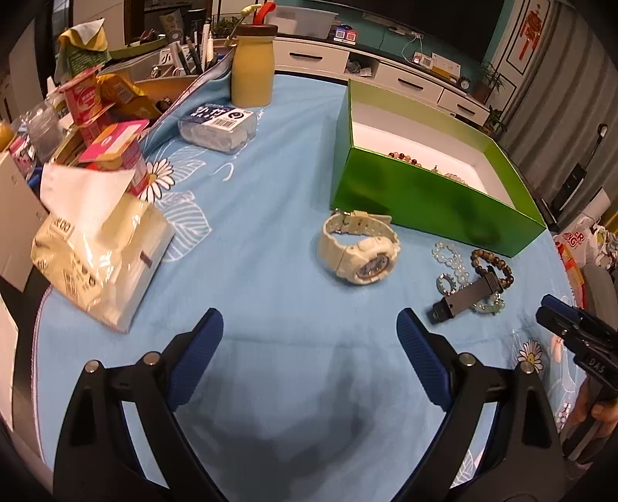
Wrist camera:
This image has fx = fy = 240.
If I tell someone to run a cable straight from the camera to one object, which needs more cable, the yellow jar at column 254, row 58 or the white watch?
the yellow jar
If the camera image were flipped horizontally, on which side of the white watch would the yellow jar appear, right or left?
right
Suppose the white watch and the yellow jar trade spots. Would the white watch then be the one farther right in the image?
no
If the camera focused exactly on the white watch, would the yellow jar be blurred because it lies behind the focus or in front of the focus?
behind the focus
